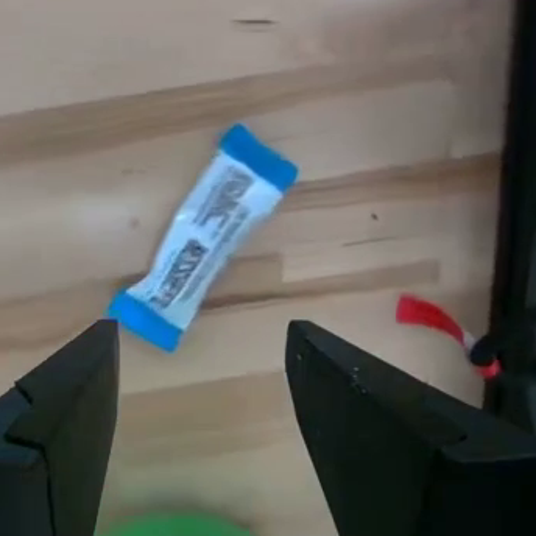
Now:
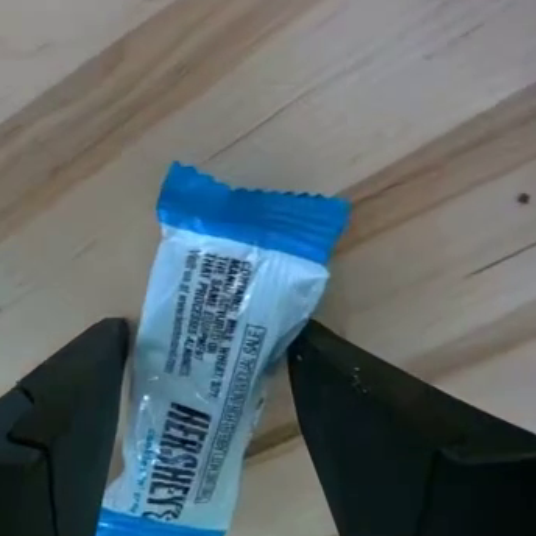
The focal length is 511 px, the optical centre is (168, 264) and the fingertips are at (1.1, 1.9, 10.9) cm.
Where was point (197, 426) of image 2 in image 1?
[198, 254]
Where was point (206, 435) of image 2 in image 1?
[201, 260]
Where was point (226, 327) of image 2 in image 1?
[232, 204]
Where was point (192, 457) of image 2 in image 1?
[188, 272]
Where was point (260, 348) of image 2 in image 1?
[245, 218]
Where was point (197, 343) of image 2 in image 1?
[215, 209]
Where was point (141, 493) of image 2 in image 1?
[156, 283]
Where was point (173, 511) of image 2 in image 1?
[166, 302]
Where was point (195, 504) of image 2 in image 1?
[178, 302]
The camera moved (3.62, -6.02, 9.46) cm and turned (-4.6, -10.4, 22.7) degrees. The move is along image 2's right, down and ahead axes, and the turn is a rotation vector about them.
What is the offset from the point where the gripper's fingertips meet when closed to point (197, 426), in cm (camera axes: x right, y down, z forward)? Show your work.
Same point in image 1: (198, 254)
Lens distortion: small
With the camera's turn undone = (198, 254) rotated by (4.6, 10.4, -22.7) degrees = (276, 183)
Shift in y = 183 - 426 = -243 px
Pixels from centre = 183 - 264 = -81 px
Depth = (focal length * move down - pixels from centre * move ahead) / shift = (511 * (-6.02) - (-81) * 9.46) / (-243) = (-3076.22 - (-766.26)) / (-243) = -2309.96 / (-243) = 9.5 cm
Right of the camera = (x - centre x) * depth / focal length = (197 - 168) * 9.5 / 511 = 0.5 cm
Down from the camera = (y - centre y) * depth / focal length = (426 - 264) * 9.5 / 511 = 3.0 cm
From the fingertips = (right, down, depth) - fingertips = (0.5, 3.0, 9.5) - (1.1, 1.9, 10.9) = (-0.6, 1.1, -1.4) cm
Between the fingers? yes
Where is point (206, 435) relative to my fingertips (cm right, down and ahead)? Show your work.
Same point in image 1: (201, 260)
Lens distortion: small
With the camera's turn undone = (201, 260) rotated by (4.6, 10.4, -22.7) degrees = (282, 188)
Shift in y = 188 - 435 = -247 px
Pixels from centre = 188 - 264 = -76 px
Depth = (focal length * move down - pixels from centre * move ahead) / shift = (511 * (-6.02) - (-76) * 9.46) / (-247) = (-3076.22 - (-718.96)) / (-247) = -2357.26 / (-247) = 9.5 cm
Right of the camera = (x - centre x) * depth / focal length = (206 - 168) * 9.5 / 511 = 0.7 cm
Down from the camera = (y - centre y) * depth / focal length = (435 - 264) * 9.5 / 511 = 3.2 cm
From the fingertips = (right, down, depth) - fingertips = (0.7, 3.2, 9.5) - (1.1, 1.9, 10.9) = (-0.4, 1.3, -1.4) cm
Between the fingers? yes
